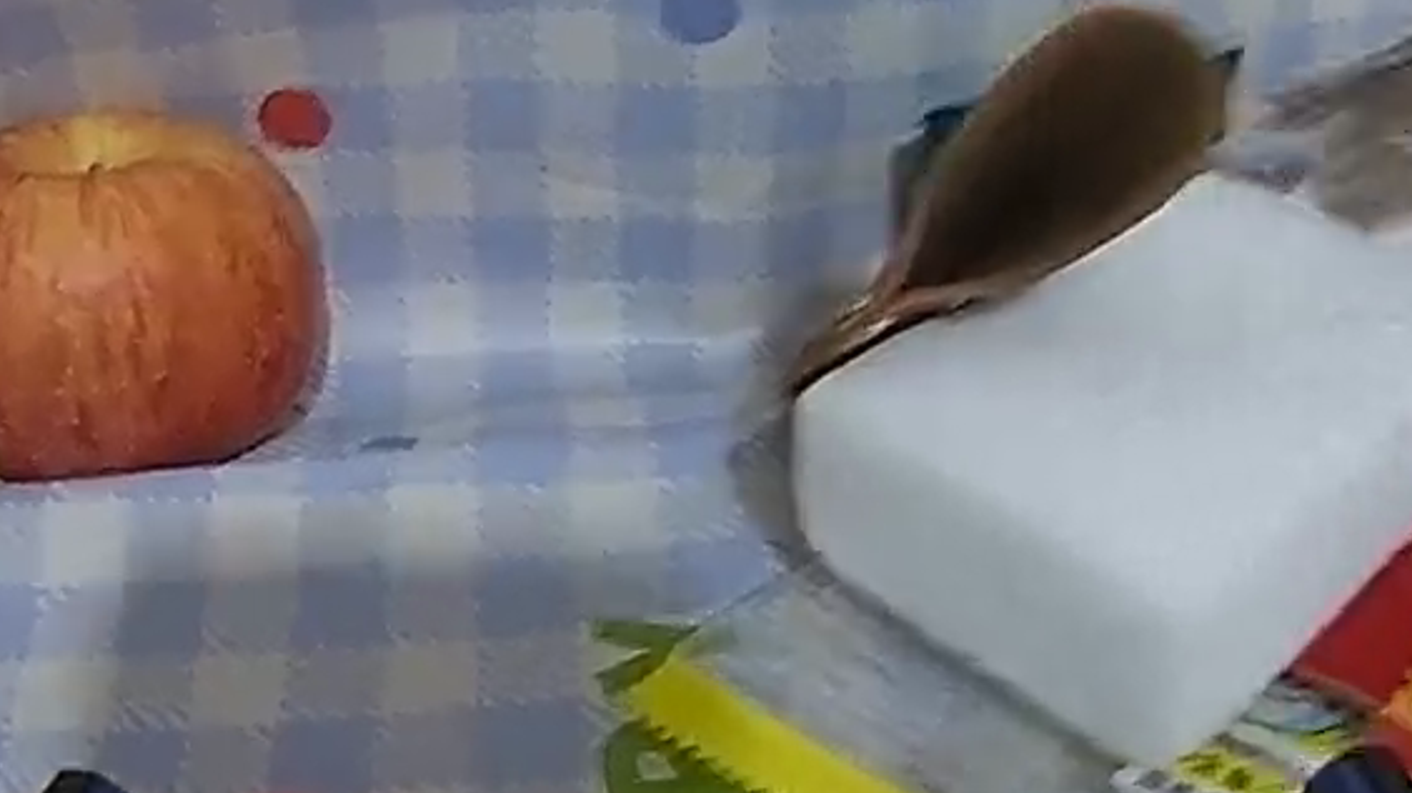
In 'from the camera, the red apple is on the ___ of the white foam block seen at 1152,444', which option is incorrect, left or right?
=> right
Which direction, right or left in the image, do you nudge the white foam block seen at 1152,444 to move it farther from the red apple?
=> right
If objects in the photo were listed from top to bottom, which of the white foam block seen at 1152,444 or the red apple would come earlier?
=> the red apple
